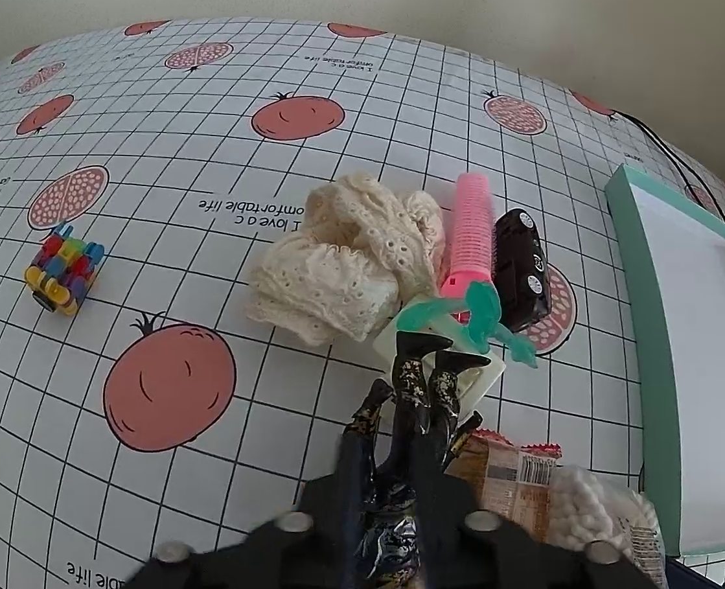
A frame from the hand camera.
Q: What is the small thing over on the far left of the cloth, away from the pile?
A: It is a small toy made of brightly coloured pieces.
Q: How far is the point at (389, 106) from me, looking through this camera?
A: Around 32.6 centimeters
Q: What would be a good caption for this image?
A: A robot gripper hovers over assorted odds and ends on a fruit-print cloth.
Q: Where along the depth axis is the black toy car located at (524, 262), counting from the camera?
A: Around 21.4 centimeters
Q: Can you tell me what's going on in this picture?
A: A dark robotic gripper reaches over a cluster of small items on a white grid-patterned cloth decorated with red fruit, with a green-edged white box to the right.
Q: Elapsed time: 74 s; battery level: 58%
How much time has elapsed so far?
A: 74 seconds
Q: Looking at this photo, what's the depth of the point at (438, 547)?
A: Around 6.7 centimeters
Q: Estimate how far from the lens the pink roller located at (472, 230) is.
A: Around 22.7 centimeters
